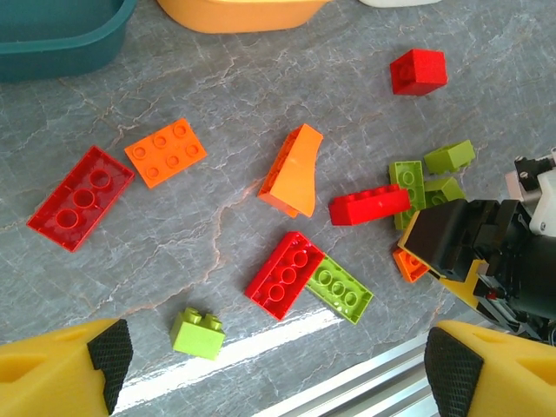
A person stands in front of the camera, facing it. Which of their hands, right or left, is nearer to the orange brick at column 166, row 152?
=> right
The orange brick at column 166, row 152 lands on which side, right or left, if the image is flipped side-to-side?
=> right
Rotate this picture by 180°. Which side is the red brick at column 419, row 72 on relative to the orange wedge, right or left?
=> left
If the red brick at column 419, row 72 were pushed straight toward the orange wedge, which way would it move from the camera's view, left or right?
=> left
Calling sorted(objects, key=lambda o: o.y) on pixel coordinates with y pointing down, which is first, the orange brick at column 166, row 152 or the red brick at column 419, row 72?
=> the red brick
